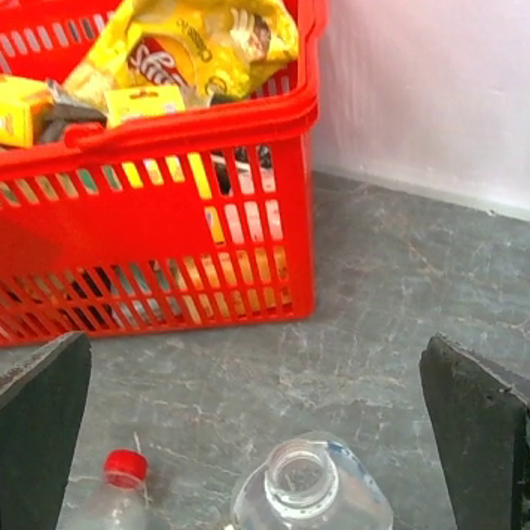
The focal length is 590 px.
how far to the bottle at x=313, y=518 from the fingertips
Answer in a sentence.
The straight-line distance between the gripper tips and the bottle at x=313, y=518 is 128 millimetres.
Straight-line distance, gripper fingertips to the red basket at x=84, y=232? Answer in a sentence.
The red basket is located 328 millimetres from the end effector's fingertips.
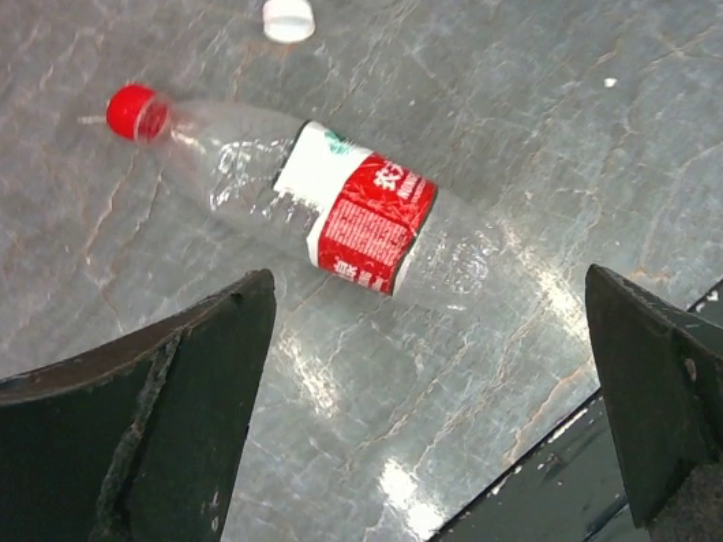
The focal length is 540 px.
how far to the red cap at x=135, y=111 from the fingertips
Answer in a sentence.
The straight-line distance between the gripper tips and the red cap at x=135, y=111 is 227 millimetres.
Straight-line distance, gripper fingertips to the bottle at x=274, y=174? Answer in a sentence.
The bottle at x=274, y=174 is located 167 millimetres from the end effector's fingertips.
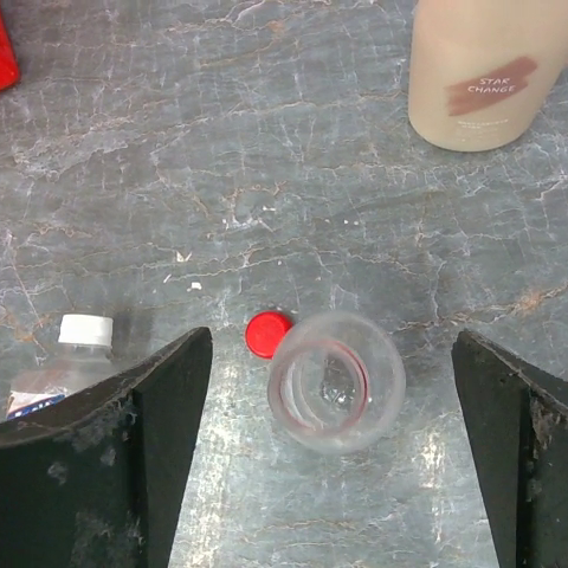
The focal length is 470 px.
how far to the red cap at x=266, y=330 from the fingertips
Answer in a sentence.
The straight-line distance between the gripper tips and the red cap at x=266, y=330 is 168 millimetres.
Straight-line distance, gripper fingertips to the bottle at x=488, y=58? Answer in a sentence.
The bottle at x=488, y=58 is located 171 millimetres from the end effector's fingertips.
